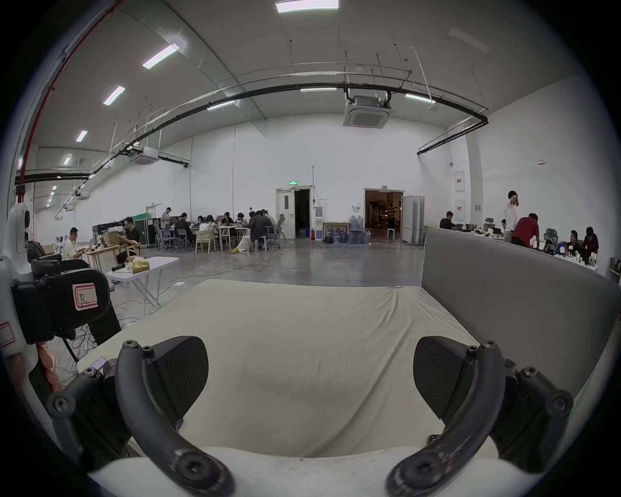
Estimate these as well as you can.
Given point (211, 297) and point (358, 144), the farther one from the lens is point (358, 144).
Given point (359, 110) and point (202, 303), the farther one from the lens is point (359, 110).
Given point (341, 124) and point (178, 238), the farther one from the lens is point (341, 124).
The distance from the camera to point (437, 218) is 646 cm.
